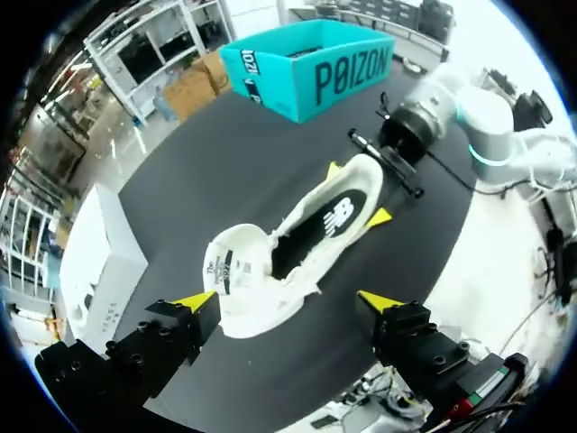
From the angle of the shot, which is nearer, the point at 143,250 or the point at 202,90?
the point at 143,250

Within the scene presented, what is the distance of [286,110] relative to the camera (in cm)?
35.8

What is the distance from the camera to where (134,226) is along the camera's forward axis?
342 mm

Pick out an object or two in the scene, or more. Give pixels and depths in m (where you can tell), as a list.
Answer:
- dark insole (329, 217): 0.263 m
- tongue (226, 265)

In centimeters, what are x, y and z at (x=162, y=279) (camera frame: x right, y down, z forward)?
(-24.4, 10.9, 29.4)

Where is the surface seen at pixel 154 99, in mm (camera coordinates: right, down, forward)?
(-1460, -1317, 1332)

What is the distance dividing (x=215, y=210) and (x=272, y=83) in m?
0.276

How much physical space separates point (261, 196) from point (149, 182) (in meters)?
0.317

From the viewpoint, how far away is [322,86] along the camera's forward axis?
1.014 ft

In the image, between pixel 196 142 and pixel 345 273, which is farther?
pixel 196 142

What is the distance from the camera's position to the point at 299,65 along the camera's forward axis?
0.238 metres

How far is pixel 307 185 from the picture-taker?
1.048 ft

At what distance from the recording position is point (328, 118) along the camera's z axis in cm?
37.1

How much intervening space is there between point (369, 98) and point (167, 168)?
0.540 metres

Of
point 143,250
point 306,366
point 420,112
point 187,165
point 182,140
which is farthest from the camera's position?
point 182,140

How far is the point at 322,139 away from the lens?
35.2 centimetres

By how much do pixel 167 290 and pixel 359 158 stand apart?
37.8 cm

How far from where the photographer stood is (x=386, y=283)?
0.827 ft
